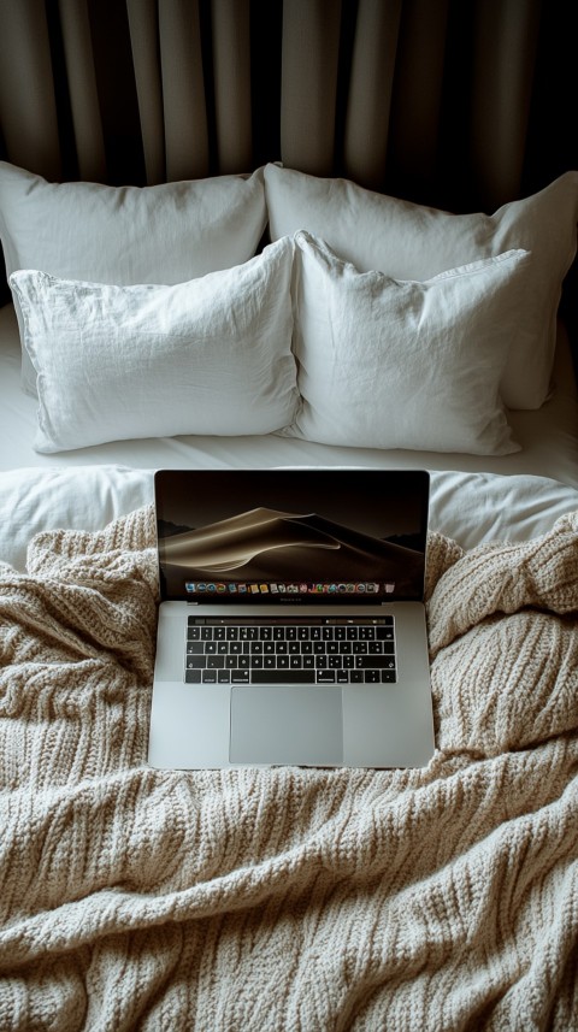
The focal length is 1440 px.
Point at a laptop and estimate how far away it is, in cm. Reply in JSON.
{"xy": [290, 619], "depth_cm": 189.8}
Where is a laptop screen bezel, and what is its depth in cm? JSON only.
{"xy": [337, 477], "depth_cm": 181.2}
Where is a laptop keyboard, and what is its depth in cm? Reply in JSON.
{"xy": [290, 652], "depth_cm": 187.9}
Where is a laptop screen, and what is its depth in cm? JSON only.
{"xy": [290, 536], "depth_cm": 185.5}
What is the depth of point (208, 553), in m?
1.87
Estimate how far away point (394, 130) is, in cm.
230.1
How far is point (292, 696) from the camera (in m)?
1.85
